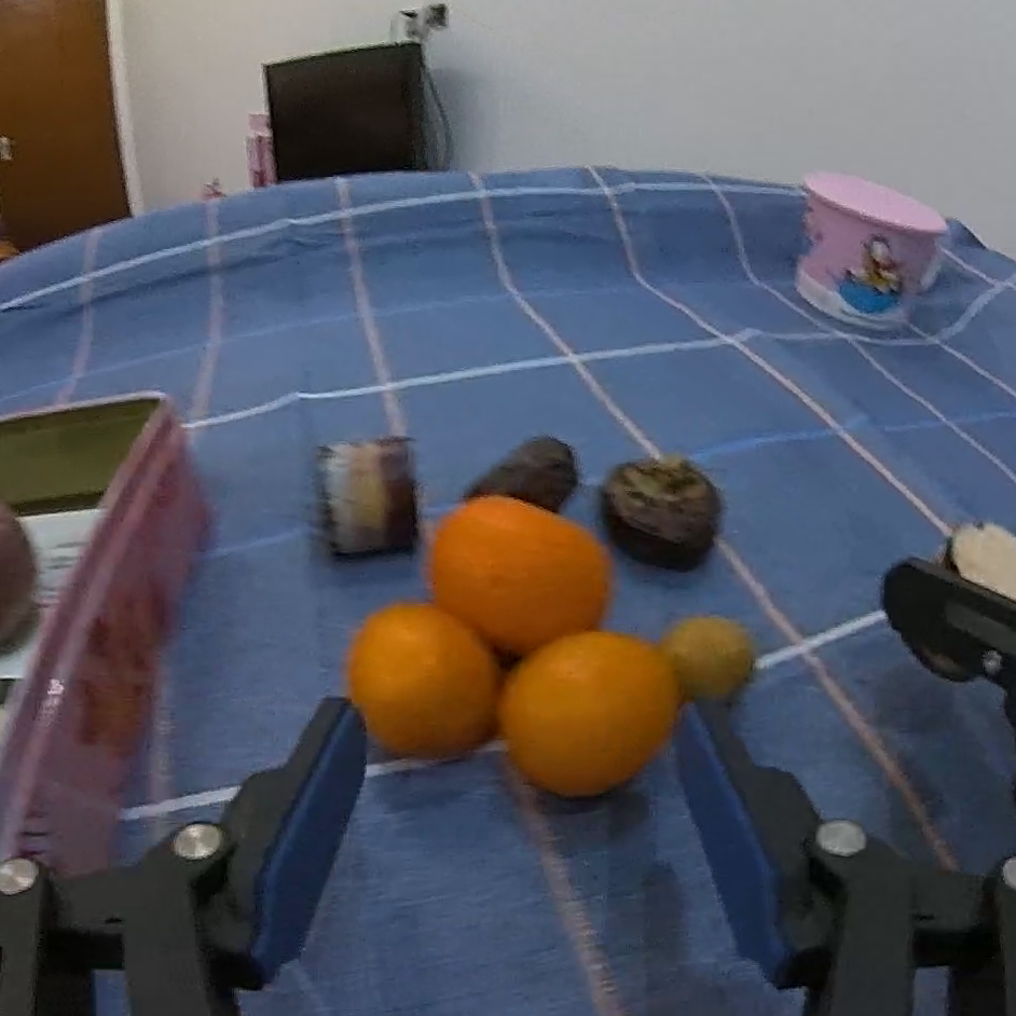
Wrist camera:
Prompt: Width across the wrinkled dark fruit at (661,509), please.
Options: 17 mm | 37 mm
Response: 37 mm

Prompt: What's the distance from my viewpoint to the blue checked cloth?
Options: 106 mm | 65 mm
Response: 106 mm

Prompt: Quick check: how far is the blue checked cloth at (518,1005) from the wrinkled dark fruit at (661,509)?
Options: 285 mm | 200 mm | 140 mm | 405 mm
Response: 140 mm

